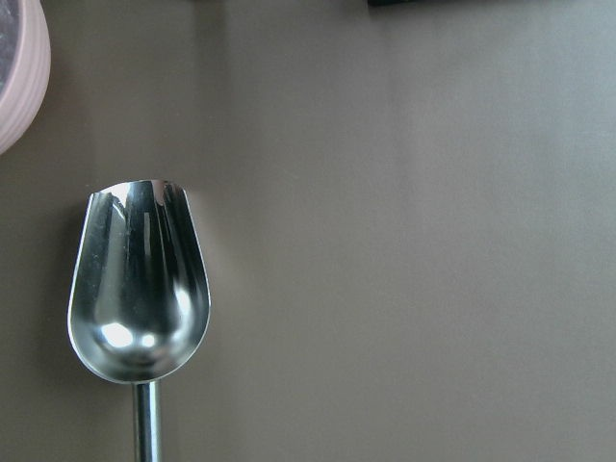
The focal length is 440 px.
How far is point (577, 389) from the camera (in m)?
0.375
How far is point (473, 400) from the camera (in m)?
0.369
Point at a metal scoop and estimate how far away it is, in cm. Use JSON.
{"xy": [140, 294], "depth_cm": 32.8}
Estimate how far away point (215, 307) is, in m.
0.357
